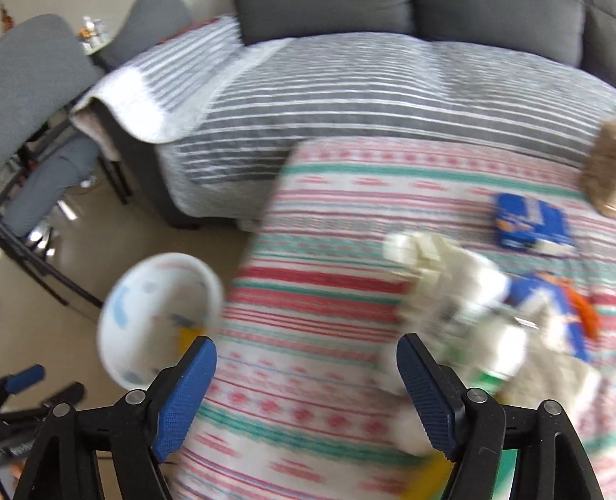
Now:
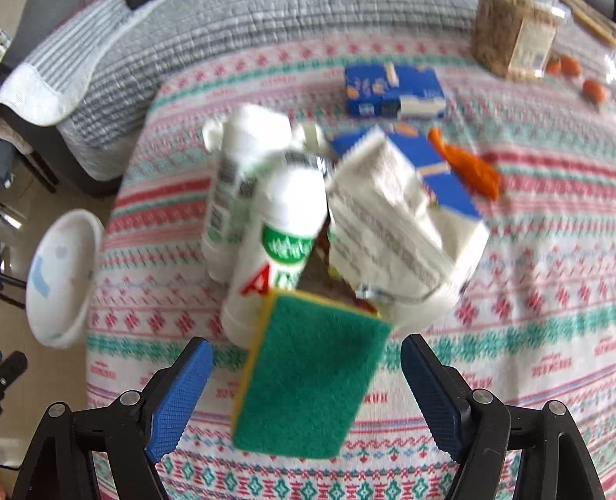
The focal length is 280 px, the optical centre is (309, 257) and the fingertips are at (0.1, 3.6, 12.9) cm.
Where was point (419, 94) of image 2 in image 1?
[554, 237]
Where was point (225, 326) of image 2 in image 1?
[400, 436]
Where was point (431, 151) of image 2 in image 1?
[564, 299]
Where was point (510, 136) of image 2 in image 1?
[607, 277]
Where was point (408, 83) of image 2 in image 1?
[546, 224]
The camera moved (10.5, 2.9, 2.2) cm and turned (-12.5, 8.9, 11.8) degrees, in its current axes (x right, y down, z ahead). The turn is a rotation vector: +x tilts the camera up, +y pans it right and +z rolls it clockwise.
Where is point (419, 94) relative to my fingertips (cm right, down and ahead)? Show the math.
In image 1: (554, 237)
Lens distortion: too large to triangulate
Depth ≈ 20.4 cm
Right of the camera ≈ 9.8 cm
Down from the camera ≈ -14.5 cm
Offset = (right, down, depth) − fingertips = (9.8, -14.5, 20.4) − (0.1, 3.6, 12.9) = (9.7, -18.1, 7.5) cm
Between the fingers? no
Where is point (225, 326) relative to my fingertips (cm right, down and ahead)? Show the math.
In image 1: (400, 436)
Lens distortion: too large to triangulate
Depth ≈ 15.0 cm
Right of the camera ≈ -4.8 cm
Down from the camera ≈ 3.9 cm
Offset = (right, down, depth) − fingertips = (-4.8, 3.9, 15.0) − (0.1, 3.6, 12.9) = (-4.9, 0.3, 2.1) cm
Between the fingers? no
